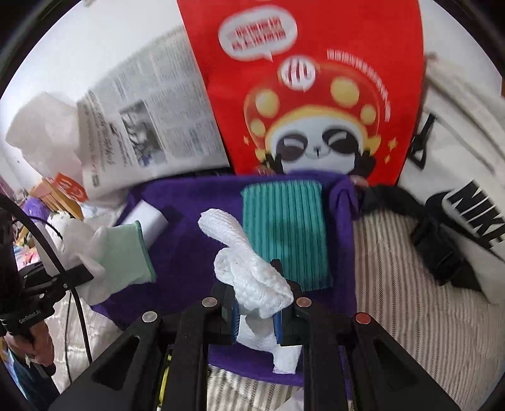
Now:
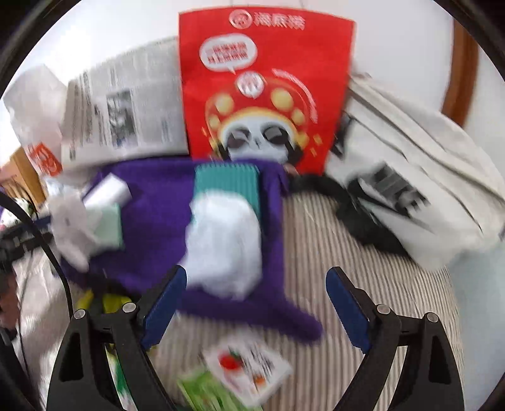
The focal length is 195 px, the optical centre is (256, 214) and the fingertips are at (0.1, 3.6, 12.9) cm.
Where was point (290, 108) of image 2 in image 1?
[356, 103]
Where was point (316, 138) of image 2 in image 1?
[390, 141]
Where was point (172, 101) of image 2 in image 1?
[197, 106]
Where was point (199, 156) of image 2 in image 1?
[244, 171]
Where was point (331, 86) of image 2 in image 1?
[405, 72]
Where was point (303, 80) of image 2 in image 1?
[369, 63]
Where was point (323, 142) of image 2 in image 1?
[398, 146]
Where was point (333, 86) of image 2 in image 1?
[407, 72]
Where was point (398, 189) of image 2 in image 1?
[482, 212]
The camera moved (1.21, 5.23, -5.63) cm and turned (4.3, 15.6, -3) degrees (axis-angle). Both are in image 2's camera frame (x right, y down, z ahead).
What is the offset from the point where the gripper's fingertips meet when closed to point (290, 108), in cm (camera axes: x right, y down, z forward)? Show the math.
Same point in image 1: (356, 103)
Lens distortion: too large to triangulate
Depth by eye: about 23.4 cm
Right of the camera: about 4.6 cm
Down from the camera: about -14.4 cm
Offset = (right, down, depth) - fingertips = (4.6, -14.4, 23.4) - (0.1, 3.6, 12.9) = (4.5, -18.0, 10.5) cm
Would closing now pinch that exact spot? no
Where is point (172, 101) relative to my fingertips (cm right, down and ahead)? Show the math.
Same point in image 1: (197, 106)
Lens distortion: too large to triangulate
Depth by eye: about 23.7 cm
Right of the camera: about -12.7 cm
Down from the camera: about -17.0 cm
Offset = (right, down, depth) - fingertips = (-12.7, -17.0, 23.7) - (0.1, 3.6, 12.9) = (-12.8, -20.6, 10.8) cm
Would closing now pinch that exact spot? no
